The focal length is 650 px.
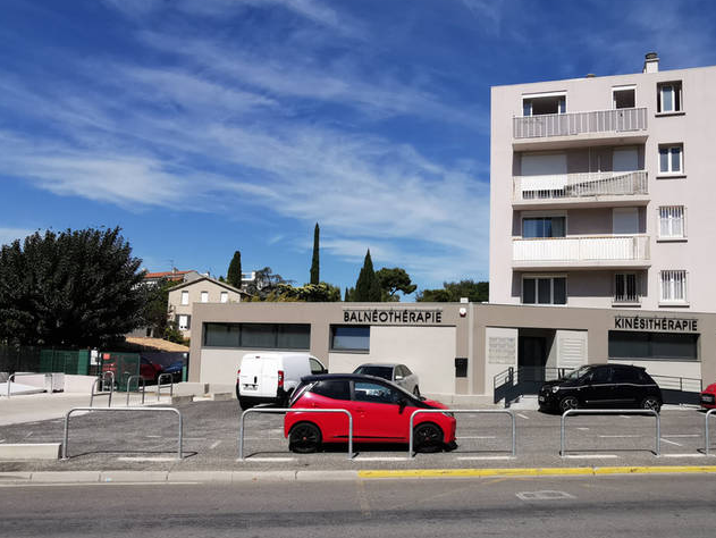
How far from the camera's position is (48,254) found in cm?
3668

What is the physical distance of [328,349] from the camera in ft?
85.1

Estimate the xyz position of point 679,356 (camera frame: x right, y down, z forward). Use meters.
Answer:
(12.80, 3.53, 25.24)

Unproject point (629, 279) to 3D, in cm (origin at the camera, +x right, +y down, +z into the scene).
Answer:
(1185, 50, 2791)

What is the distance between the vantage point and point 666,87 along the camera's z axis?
2937 centimetres

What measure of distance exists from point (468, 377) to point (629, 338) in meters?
7.01

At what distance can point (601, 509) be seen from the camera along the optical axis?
8126 millimetres

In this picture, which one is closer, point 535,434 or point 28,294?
point 535,434

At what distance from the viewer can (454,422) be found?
12375 millimetres

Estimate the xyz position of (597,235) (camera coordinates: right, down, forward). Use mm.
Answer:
(10436, -1417, 27972)

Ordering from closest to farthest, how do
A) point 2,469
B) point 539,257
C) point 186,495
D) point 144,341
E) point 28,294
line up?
point 186,495
point 2,469
point 539,257
point 28,294
point 144,341

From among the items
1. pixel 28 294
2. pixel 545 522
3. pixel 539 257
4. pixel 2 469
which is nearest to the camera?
pixel 545 522

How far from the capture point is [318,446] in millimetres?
12200

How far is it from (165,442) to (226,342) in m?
13.6

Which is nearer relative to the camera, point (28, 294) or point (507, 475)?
point (507, 475)

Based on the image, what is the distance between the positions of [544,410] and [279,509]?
14.3 m

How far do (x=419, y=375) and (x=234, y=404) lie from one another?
22.7ft

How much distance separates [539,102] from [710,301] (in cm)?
1181

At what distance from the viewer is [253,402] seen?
19486 mm

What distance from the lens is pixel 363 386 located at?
1231 centimetres

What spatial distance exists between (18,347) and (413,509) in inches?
1298

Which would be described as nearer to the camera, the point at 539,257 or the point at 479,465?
the point at 479,465

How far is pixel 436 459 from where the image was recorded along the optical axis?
454 inches
